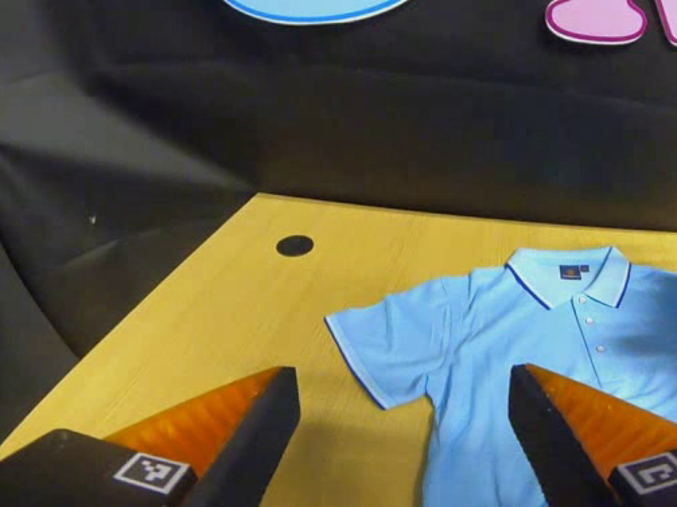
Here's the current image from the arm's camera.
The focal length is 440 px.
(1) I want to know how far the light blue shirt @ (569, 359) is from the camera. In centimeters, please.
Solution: About 38.1 cm.
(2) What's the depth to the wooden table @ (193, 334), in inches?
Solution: About 18.8 in.
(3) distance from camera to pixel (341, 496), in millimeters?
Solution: About 301 mm.
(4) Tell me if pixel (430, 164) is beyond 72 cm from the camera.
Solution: No.
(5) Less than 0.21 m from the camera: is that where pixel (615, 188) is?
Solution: No.
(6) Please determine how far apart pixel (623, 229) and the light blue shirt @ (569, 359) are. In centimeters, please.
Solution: About 30.5 cm.
